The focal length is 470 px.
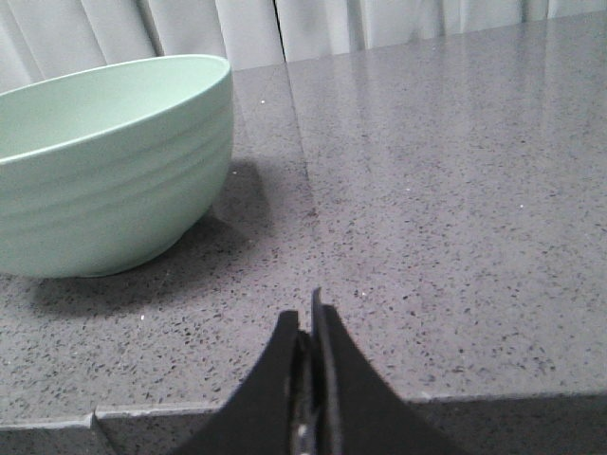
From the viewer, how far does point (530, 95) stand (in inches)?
17.02

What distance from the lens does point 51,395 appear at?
0.21m

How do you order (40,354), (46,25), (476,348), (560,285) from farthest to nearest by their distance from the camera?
(46,25) > (40,354) > (560,285) > (476,348)

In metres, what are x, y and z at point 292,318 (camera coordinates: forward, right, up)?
(0.106, -0.002, -0.023)

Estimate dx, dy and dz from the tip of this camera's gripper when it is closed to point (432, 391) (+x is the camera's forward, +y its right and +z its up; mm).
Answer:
(66, 48, -36)

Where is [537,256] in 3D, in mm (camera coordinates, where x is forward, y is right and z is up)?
(238, 119, -20)

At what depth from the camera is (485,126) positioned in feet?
1.27

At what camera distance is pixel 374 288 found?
0.24 meters

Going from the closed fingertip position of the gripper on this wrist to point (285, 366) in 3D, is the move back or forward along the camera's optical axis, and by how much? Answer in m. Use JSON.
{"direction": "back", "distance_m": 0.031}

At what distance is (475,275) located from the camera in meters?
0.23

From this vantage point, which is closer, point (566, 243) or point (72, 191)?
point (72, 191)

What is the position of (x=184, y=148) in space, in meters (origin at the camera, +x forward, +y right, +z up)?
(0.234, -0.058, 0.034)

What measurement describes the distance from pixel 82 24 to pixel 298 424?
0.81 m

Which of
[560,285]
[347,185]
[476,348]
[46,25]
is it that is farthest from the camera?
[46,25]

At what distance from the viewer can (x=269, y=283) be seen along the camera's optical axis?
0.26 m

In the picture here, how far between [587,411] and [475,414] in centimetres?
4.0

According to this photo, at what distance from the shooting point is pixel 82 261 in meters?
0.24

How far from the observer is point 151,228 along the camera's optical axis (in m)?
0.24

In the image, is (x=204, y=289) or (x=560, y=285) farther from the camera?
(x=204, y=289)

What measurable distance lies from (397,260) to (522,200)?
0.09 metres

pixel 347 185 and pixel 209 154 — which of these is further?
pixel 347 185

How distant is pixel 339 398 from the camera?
0.247 ft

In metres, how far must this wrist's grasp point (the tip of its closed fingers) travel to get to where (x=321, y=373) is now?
0.03

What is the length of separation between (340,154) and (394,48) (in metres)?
0.37

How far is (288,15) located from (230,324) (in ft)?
1.94

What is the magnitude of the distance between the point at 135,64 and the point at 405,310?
276 millimetres

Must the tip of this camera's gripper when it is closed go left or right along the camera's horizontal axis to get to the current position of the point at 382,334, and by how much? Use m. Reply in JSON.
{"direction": "right", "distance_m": 0.034}
